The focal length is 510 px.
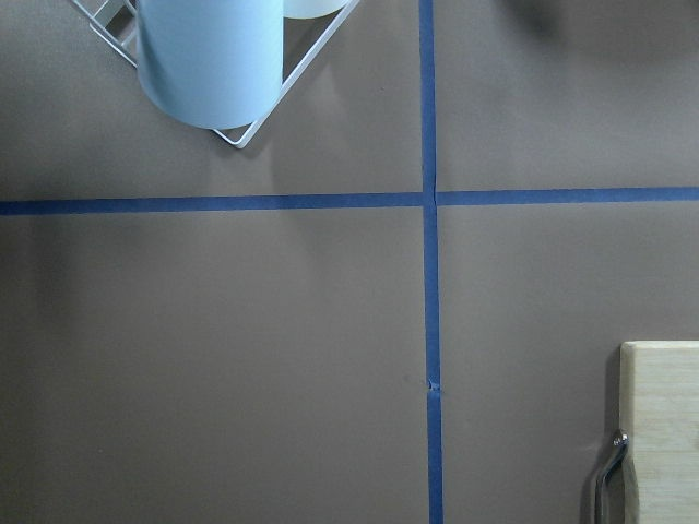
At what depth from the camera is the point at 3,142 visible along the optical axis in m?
0.353

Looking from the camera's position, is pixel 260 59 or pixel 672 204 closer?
pixel 260 59

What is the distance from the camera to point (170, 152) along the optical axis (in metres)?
0.354

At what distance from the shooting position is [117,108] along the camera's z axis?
0.353 meters

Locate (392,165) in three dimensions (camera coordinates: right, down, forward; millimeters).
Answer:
(30, -70, 355)

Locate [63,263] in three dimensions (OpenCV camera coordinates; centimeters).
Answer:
(-20.0, -0.1, 35.4)

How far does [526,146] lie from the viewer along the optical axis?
356 mm

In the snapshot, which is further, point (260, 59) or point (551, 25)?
point (551, 25)

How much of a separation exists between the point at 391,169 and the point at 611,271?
6.71 inches

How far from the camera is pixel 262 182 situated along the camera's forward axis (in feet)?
1.164

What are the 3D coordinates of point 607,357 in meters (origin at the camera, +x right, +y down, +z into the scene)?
(0.182, 0.065, 0.358)

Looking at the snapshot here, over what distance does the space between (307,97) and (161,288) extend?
16.8cm

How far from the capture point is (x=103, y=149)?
353mm

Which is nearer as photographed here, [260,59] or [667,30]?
[260,59]

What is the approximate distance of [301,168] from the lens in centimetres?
35.5

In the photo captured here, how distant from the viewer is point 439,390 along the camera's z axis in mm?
358

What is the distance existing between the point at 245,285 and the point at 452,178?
163 millimetres

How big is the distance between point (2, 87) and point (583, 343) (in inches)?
17.51

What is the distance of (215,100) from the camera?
0.244m

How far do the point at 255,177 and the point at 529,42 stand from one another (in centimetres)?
21.4

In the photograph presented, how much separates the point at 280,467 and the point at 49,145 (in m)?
0.277
